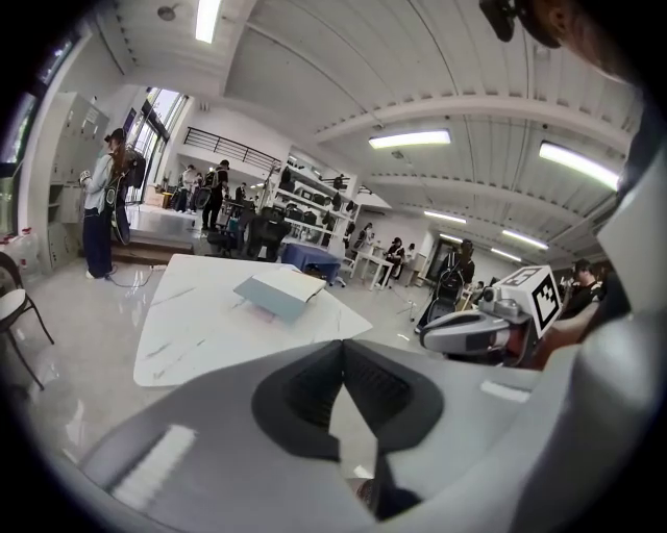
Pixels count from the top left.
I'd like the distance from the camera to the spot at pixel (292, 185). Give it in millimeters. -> It's about 2504 millimeters away.
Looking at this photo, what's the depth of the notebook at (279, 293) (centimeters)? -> About 45.3 centimeters from the camera.
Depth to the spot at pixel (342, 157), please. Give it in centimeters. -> It's about 333.3 centimeters away.
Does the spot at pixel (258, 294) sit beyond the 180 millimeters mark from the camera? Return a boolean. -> true
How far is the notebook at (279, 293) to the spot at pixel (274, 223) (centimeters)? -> roughly 155.4 centimeters
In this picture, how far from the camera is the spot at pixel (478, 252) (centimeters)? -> Roughly 468.4 centimeters.
